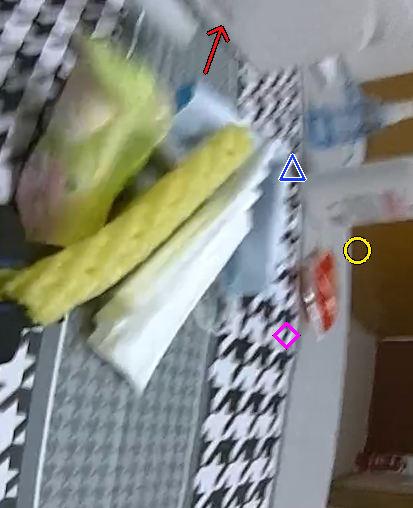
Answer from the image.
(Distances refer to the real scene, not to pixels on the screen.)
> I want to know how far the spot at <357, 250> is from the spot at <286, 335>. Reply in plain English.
It comes to 1682 millimetres.
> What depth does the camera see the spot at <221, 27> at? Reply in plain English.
Close to 311 millimetres.
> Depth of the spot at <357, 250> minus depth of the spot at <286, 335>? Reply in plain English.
The spot at <357, 250> is farther by 1550 millimetres.
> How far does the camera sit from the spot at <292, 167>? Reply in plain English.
Roughly 404 millimetres.
